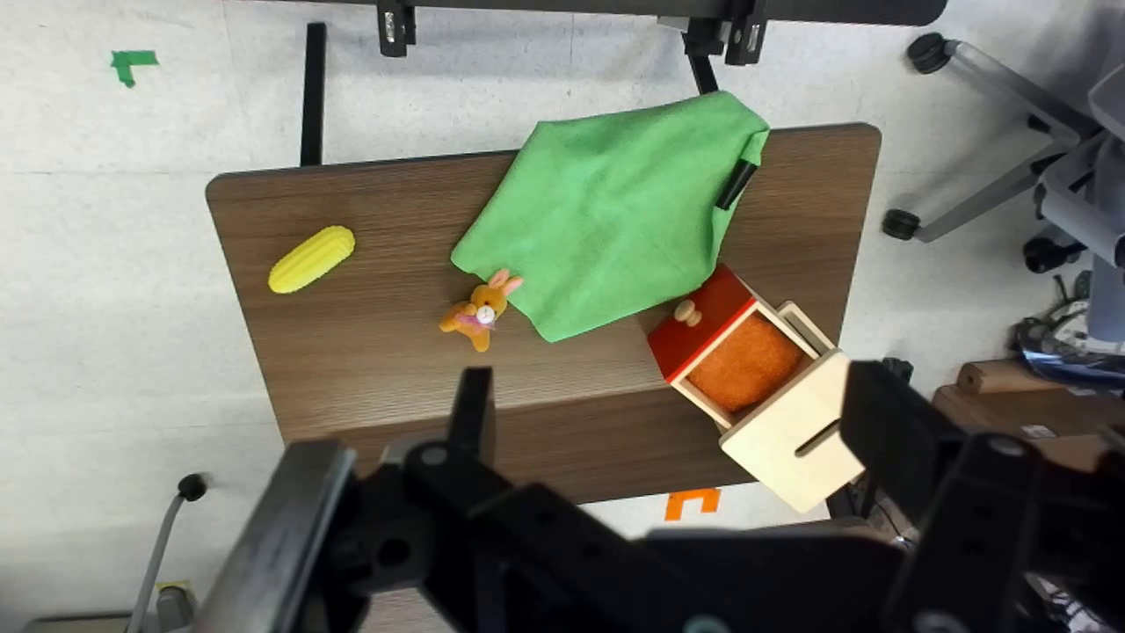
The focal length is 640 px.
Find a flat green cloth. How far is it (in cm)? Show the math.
Location: (606, 220)
Opposite edges: (536, 330), (691, 98)
Apparent size = sqrt((691 - 536)^2 + (330 - 98)^2) = 279 px
Real size ≈ 26.6 cm
Distance = focal length * real size / apparent size = 640 * 26.6 / 279 = 61.0 cm
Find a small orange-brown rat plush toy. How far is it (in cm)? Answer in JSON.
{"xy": [472, 319], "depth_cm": 63.4}
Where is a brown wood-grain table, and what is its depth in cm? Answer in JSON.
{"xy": [377, 360], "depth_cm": 67.0}
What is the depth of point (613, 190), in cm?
59.7
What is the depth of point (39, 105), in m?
1.125
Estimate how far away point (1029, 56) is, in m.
1.271
